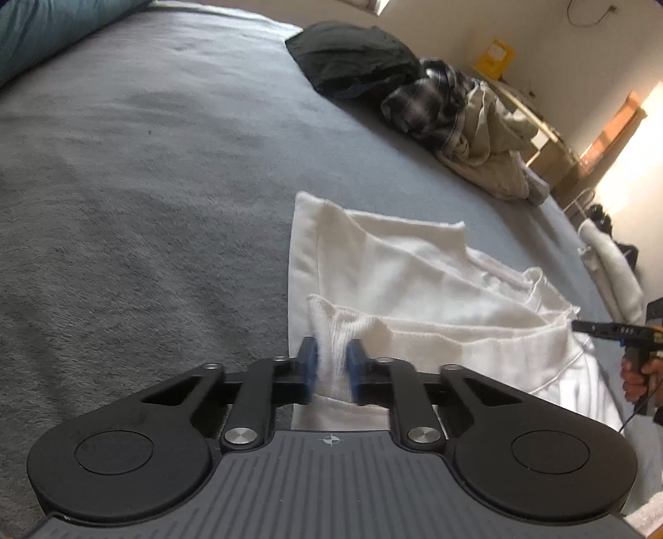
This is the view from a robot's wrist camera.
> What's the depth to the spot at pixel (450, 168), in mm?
Roughly 469 millimetres from the viewpoint.
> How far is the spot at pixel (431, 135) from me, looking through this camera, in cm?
44.6 centimetres or so.
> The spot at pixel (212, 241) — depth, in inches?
Roughly 7.9 inches.
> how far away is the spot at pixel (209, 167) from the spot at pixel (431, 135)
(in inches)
About 14.1 inches.
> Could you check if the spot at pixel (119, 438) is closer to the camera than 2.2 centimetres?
nope
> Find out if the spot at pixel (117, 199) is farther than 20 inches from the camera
nope
